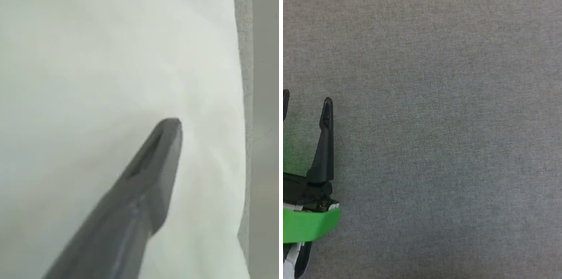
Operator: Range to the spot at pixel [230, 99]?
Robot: 16.0 centimeters
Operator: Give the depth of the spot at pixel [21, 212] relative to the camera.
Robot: 12.1 centimeters
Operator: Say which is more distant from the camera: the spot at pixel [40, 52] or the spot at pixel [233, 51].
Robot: the spot at pixel [233, 51]
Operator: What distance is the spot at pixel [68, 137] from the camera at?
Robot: 12.6 centimeters
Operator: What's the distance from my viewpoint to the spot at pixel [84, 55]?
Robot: 12.5 centimeters
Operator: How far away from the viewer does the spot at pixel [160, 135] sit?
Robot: 10.1 centimeters
